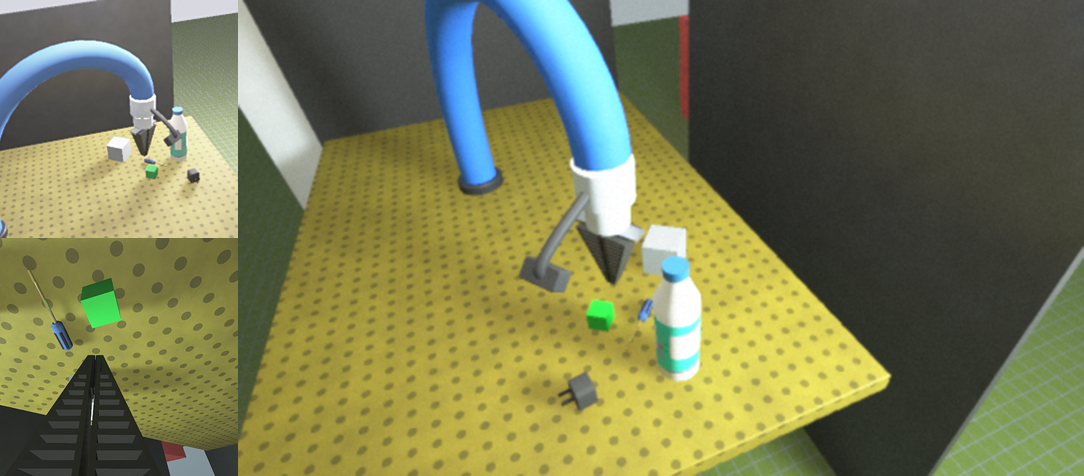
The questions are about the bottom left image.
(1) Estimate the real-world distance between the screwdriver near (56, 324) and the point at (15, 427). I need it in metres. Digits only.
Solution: 0.514
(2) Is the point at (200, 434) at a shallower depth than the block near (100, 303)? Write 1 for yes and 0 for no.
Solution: 0
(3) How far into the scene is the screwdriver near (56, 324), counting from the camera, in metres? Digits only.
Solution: 0.161
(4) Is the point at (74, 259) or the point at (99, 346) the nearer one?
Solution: point at (74, 259)
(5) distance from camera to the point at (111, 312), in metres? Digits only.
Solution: 0.139
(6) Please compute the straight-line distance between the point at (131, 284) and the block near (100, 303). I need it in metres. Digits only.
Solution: 0.043
